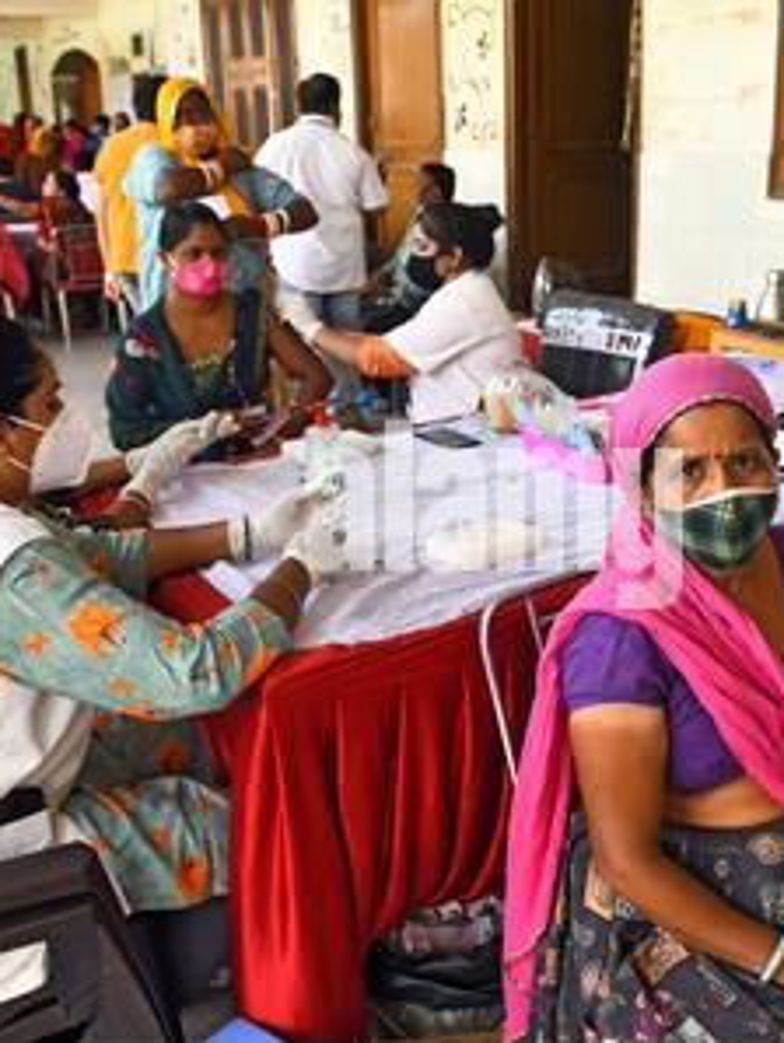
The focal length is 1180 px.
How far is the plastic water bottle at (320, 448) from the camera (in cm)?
205.7
